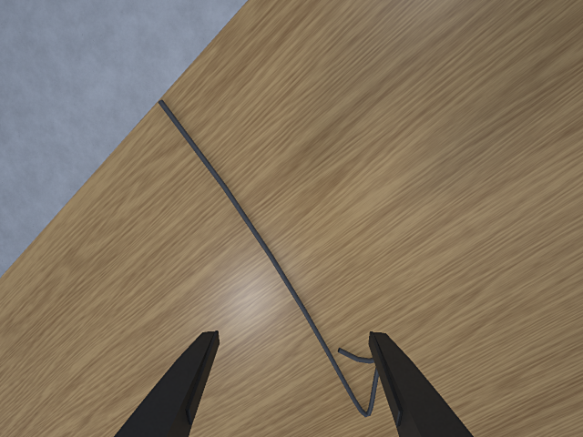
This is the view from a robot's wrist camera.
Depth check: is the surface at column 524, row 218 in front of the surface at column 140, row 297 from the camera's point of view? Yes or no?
yes
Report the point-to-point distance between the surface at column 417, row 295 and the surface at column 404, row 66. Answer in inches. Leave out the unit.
6.2
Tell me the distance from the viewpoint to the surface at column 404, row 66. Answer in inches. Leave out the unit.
6.4
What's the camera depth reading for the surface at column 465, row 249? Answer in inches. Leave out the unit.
7.3
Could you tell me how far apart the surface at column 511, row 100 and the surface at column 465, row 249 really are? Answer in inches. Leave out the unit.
3.8
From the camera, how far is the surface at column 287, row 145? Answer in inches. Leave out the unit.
7.2
